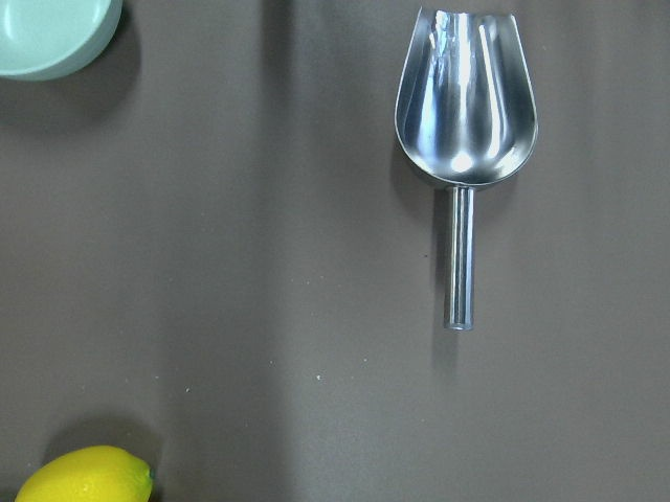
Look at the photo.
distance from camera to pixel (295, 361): 360 mm.
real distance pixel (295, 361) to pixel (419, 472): 123 mm.
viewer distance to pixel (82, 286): 360 mm.
